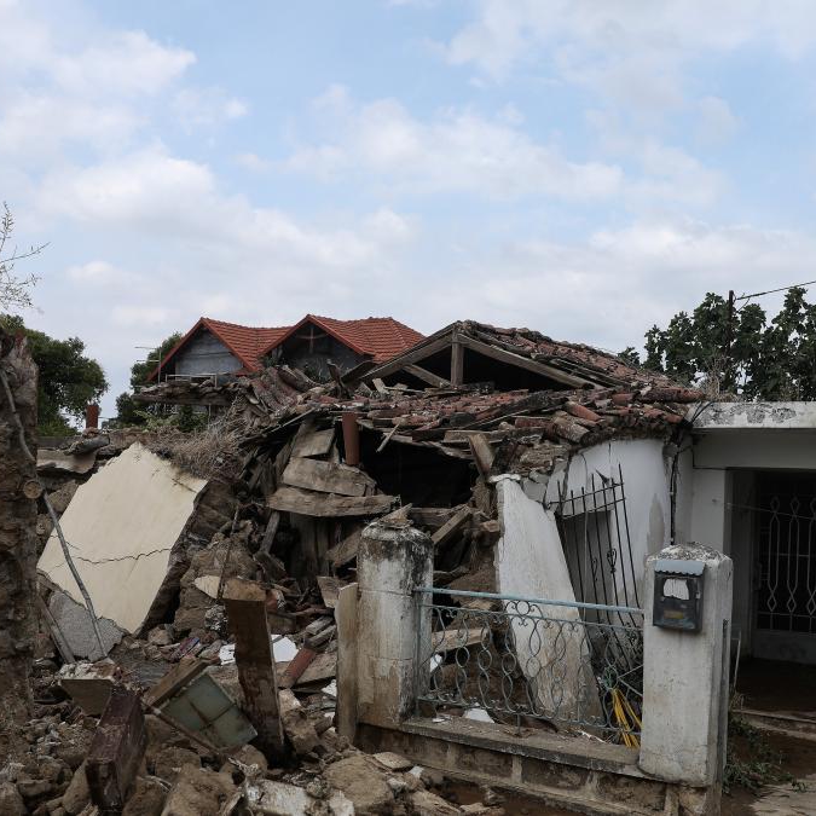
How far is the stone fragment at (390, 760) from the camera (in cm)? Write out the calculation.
Opposite edges: (371, 755), (415, 766)
Real size ≈ 28.9 cm
Size in pixels = √((415 - 371)² + (766 - 755)²) = 45 px
Focal length ≈ 990 px
Depth = focal length × real size / size in pixels = 990 × 28.9 / 45 = 635.8 cm
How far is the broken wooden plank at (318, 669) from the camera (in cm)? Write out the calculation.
Opposite edges: (295, 683), (335, 675)
Real size ≈ 32.2 cm
Size in pixels = √((335 - 295)² + (683 - 675)²) = 41 px
Depth = focal length × real size / size in pixels = 990 × 32.2 / 41 = 777.5 cm
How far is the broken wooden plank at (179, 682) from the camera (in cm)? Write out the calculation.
Opposite edges: (147, 706), (204, 660)
Real size ≈ 42.7 cm
Size in pixels = √((204 - 147)² + (706 - 660)²) = 73 px
Depth = focal length × real size / size in pixels = 990 × 42.7 / 73 = 579.1 cm
